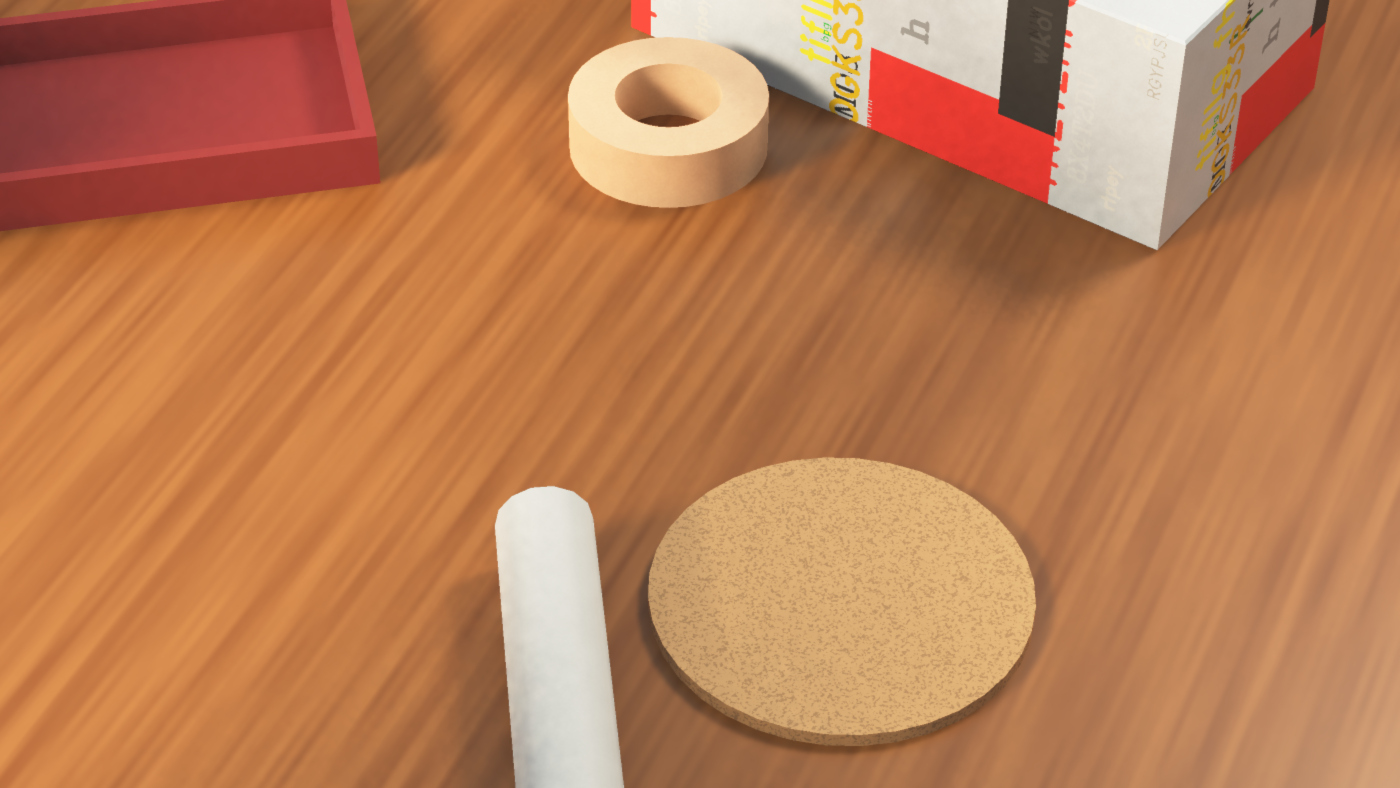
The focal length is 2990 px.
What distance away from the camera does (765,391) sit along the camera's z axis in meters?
0.817

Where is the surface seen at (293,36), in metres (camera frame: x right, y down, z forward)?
(-0.127, -0.112, 0.935)

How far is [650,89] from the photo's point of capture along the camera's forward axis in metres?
0.903

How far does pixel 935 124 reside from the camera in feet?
2.912

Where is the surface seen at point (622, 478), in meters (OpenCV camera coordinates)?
(-0.021, 0.022, 0.791)

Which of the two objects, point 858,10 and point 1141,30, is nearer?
point 1141,30

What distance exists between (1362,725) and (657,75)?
30.3cm

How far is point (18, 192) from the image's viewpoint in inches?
33.83

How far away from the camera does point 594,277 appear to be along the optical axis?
85.3 centimetres

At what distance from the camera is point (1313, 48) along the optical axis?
90.6 centimetres

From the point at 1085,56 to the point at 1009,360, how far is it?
0.089 metres

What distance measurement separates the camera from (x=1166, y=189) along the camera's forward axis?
2.781 feet

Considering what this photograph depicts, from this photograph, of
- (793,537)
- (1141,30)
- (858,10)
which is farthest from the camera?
(858,10)

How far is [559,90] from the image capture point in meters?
0.920

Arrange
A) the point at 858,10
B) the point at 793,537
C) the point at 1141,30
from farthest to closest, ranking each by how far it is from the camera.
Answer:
the point at 858,10, the point at 1141,30, the point at 793,537

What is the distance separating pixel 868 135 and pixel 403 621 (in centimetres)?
23.9

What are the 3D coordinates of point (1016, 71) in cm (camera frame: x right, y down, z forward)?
(9.1, -9.2, 85.7)

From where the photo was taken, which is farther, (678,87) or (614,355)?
(678,87)

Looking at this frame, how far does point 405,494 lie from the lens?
786 mm

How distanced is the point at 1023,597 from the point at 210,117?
30.6 centimetres

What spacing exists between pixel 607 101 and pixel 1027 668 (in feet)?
0.778

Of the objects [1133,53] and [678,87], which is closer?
[1133,53]

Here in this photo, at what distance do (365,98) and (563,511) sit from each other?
0.194 metres
